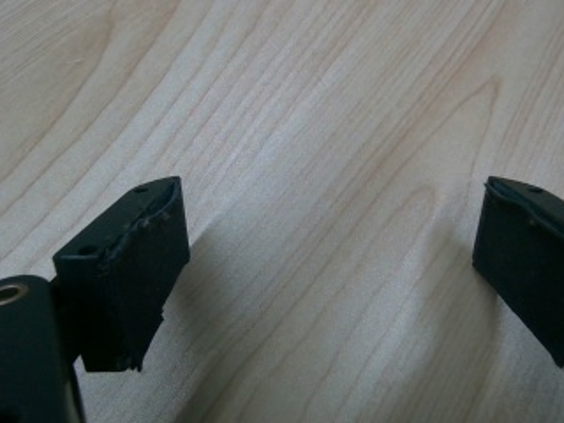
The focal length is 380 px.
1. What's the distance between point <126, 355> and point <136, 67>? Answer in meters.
Roughly 0.101m in a straight line.
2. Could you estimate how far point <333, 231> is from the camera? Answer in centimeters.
About 10.5cm from the camera.
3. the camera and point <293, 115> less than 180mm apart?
Yep
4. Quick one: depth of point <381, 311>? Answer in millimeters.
Maybe 96mm.
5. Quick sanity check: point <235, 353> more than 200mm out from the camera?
Nope
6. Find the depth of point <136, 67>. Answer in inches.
Roughly 5.2in from the viewpoint.
